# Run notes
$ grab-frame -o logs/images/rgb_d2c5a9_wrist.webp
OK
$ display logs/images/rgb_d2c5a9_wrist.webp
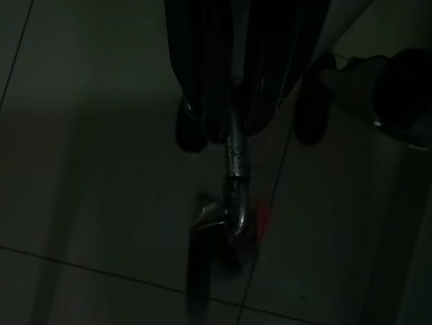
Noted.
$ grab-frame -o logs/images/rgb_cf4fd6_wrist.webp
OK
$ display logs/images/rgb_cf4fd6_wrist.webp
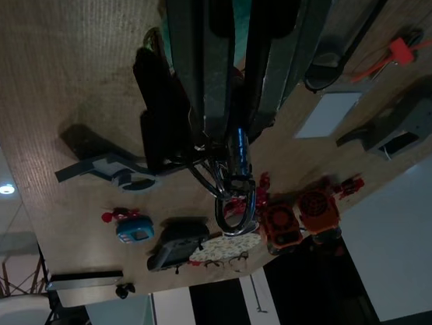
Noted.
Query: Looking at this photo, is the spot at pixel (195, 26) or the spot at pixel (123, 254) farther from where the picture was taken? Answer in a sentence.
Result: I'd go with the spot at pixel (123, 254).
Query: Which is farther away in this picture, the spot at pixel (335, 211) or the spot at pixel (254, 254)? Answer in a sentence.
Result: The farther one is the spot at pixel (254, 254).
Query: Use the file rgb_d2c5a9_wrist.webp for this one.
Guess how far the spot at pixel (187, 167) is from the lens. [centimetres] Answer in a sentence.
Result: That's 65.0 cm.
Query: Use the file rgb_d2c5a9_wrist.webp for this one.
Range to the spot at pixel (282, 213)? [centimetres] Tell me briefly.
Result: Looks like 67.5 cm.
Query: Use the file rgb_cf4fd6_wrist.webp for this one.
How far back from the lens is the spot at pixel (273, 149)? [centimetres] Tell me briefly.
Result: Somewhere near 42.7 cm.
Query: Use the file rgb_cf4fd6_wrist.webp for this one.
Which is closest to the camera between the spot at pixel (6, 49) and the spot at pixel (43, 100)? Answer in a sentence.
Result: That's the spot at pixel (6, 49).
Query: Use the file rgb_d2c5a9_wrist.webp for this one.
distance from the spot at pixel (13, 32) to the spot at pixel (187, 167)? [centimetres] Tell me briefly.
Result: roughly 44.4 cm
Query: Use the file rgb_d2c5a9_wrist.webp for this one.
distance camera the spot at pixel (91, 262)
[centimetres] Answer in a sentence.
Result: The depth is 63.5 cm.
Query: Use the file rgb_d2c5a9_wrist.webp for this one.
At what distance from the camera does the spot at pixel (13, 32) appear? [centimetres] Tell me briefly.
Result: About 61.6 cm.
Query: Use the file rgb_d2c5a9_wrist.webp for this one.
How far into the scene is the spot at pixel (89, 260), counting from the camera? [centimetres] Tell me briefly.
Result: Roughly 63.5 cm from the viewpoint.
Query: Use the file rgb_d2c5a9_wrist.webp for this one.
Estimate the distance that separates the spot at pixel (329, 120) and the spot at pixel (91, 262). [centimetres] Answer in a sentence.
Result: They're about 59.4 cm apart.
